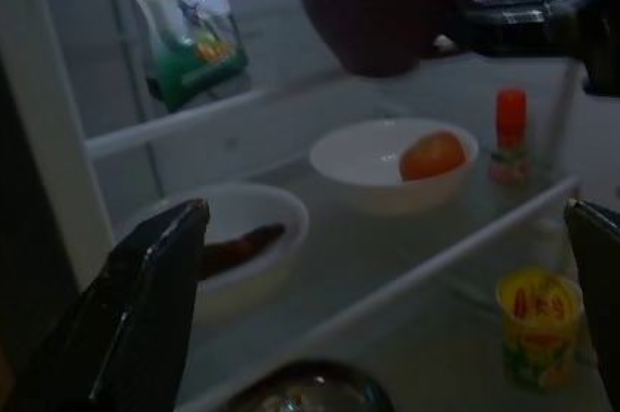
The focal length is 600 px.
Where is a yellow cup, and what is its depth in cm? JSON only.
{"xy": [542, 303], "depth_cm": 54.1}
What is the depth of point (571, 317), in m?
0.526
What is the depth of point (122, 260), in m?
0.081
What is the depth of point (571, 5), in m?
0.231
